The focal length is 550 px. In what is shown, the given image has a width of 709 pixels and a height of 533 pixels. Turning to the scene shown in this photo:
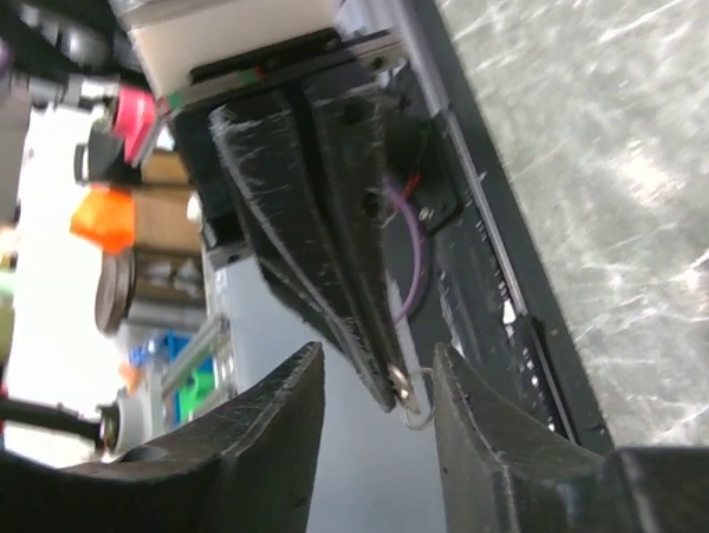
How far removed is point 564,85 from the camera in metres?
0.443

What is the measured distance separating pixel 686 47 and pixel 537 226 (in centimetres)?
16.3

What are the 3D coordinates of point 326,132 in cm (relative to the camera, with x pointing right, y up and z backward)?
(-0.8, 4.1, -16.9)

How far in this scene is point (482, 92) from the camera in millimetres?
518

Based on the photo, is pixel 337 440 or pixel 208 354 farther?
pixel 208 354

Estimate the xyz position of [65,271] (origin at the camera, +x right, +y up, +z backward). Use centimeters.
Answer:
(-120.5, -2.2, -237.2)

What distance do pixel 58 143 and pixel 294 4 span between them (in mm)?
2865

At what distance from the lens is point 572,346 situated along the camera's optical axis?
0.400m

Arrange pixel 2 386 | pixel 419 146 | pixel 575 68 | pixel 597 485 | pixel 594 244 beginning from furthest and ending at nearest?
pixel 2 386
pixel 419 146
pixel 575 68
pixel 594 244
pixel 597 485

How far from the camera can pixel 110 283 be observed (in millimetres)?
2140

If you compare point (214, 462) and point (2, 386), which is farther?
point (2, 386)

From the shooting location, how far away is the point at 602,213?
396 mm

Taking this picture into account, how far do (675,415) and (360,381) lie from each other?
13.09 inches

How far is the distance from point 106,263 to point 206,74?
2.331m

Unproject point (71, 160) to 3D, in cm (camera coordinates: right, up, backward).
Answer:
(-129.0, 48.4, -260.6)

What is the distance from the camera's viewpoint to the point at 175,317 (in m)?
2.260

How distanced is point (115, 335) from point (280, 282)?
209.6cm

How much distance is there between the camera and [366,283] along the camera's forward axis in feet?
0.634

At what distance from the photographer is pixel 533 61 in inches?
18.58

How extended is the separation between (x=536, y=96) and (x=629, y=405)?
0.267m

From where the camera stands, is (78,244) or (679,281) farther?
(78,244)

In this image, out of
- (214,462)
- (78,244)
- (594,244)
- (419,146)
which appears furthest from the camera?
(78,244)

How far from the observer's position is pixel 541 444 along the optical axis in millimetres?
77
